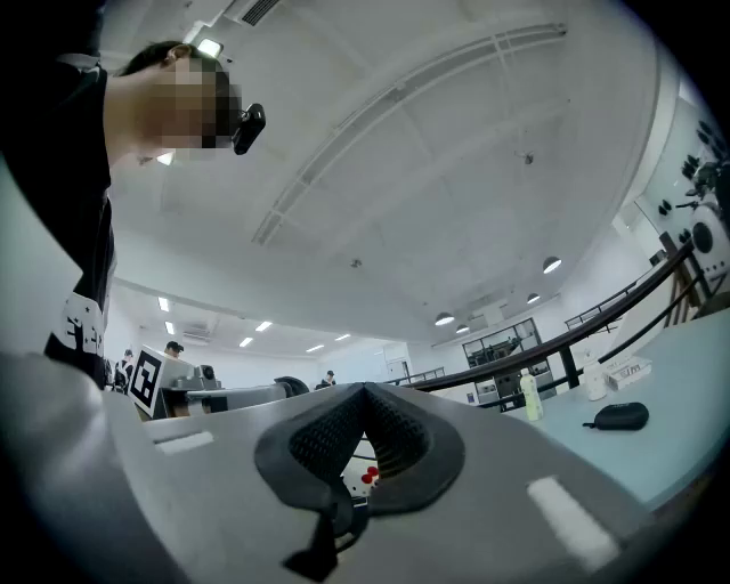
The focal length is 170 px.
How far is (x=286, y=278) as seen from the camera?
291.3 cm

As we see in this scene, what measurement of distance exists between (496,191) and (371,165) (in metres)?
2.497

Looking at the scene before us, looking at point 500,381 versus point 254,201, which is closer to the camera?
point 254,201

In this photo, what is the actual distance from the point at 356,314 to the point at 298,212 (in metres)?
2.484

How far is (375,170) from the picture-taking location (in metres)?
2.166

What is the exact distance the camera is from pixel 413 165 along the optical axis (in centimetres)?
216.0

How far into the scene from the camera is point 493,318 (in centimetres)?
574.3

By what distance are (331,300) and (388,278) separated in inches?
69.04

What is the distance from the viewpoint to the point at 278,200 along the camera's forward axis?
2086 mm

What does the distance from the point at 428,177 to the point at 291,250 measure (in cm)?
272.1

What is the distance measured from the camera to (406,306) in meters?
5.738

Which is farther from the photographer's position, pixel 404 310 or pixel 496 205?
pixel 404 310

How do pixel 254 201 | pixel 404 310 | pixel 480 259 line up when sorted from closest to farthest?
pixel 254 201 < pixel 480 259 < pixel 404 310

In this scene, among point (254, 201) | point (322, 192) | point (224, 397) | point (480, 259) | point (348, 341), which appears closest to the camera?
point (224, 397)

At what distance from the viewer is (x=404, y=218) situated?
3009mm

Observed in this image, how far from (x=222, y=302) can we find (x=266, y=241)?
1.226 m

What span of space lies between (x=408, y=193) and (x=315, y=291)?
2.467m

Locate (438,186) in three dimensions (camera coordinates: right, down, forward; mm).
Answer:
(1245, -1872, 2499)

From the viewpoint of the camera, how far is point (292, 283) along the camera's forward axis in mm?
2984

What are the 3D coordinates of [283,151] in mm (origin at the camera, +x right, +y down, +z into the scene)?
(-964, -1723, 1562)

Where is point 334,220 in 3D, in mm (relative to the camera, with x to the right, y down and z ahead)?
(-521, -1309, 2793)

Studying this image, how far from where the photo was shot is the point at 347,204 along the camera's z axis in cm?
258.3

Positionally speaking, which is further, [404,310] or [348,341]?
[348,341]
